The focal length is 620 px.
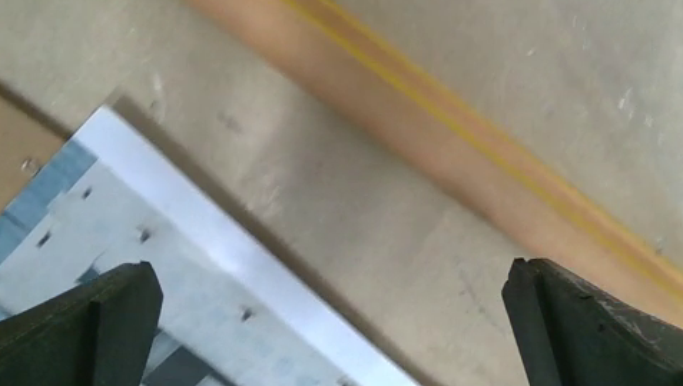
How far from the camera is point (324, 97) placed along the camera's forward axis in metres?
0.169

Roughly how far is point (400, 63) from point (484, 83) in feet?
0.080

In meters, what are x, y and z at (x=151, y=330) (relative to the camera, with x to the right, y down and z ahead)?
(-0.045, 0.032, 0.148)

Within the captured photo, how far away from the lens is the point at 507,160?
176mm

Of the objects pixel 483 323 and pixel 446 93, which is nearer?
pixel 446 93

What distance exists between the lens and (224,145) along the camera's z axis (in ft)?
0.583

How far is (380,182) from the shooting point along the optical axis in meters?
0.180

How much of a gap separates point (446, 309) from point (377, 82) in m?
0.077

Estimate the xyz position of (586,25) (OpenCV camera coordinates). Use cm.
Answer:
(6.7, -4.6, 16.2)

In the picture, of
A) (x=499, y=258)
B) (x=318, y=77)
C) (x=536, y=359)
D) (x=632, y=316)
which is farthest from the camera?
(x=499, y=258)

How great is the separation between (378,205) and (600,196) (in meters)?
0.066

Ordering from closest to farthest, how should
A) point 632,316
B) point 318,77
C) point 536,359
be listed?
point 632,316
point 536,359
point 318,77

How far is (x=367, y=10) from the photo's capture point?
0.534 ft

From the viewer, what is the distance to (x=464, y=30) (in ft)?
0.537

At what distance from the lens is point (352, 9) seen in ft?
0.533

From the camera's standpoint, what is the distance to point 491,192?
0.588ft

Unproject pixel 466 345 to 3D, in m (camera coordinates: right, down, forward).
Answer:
(0.041, 0.049, 0.200)

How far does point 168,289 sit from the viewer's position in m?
0.193

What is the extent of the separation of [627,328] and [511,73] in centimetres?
9.0

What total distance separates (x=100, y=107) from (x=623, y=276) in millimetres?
163

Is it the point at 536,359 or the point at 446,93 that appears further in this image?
the point at 446,93

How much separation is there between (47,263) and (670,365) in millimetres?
173
